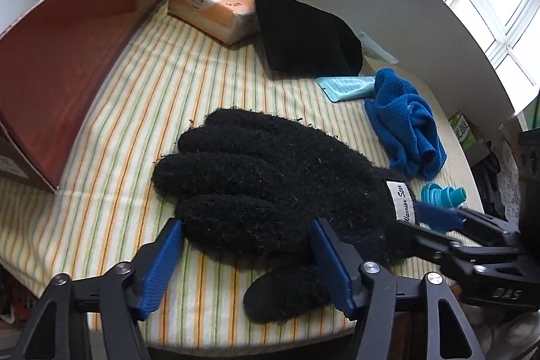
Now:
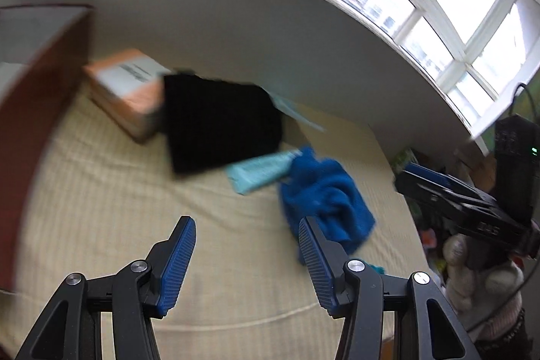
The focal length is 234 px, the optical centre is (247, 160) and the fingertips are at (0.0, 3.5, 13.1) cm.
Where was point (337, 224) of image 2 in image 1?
[423, 135]
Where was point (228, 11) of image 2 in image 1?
out of view
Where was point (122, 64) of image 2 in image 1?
out of view
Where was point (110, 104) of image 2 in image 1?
[200, 13]
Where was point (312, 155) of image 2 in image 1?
[395, 73]
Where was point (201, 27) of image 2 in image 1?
out of view
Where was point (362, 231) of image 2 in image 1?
[440, 155]
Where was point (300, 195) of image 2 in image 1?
[391, 103]
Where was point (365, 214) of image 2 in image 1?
[440, 144]
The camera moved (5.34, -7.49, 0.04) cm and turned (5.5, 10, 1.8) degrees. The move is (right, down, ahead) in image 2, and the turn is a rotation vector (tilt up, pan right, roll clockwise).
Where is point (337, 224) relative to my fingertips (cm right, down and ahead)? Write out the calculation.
Match in image 1: (423, 135)
Lens distortion: too large to triangulate
Depth ≈ 22.1 cm
Right of the camera ≈ 9.1 cm
Down from the camera ≈ 6.5 cm
From the fingertips = (right, down, depth) − fingertips = (9.1, 6.5, 22.1) − (0.0, 3.5, 13.1) = (9.1, 3.0, 9.0) cm
Is that point where the fingertips would close? no
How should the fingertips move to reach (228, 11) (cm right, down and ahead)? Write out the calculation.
Match in image 1: out of view, so can't triangulate
Depth ≈ 26.3 cm
Right of the camera ≈ -2.6 cm
Down from the camera ≈ -19.8 cm
From the fingertips = (right, down, depth) − fingertips = (-2.6, -19.8, 26.3) − (0.0, 3.5, 13.1) = (-2.6, -23.3, 13.2) cm
Is that point where the fingertips would close? no
